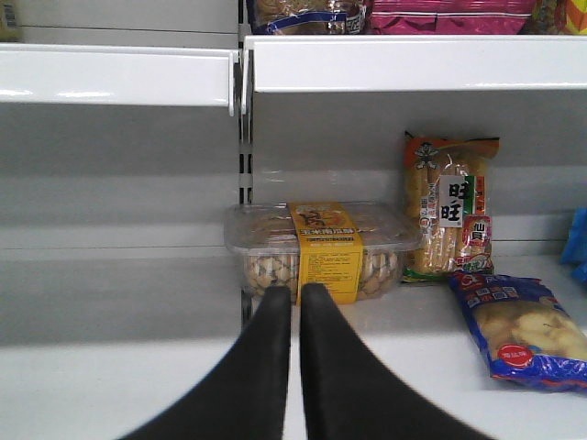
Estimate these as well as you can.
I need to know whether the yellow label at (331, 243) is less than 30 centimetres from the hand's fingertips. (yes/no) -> no
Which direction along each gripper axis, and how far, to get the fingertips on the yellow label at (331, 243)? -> right 4.6 centimetres / down 15.5 centimetres / forward 36.4 centimetres
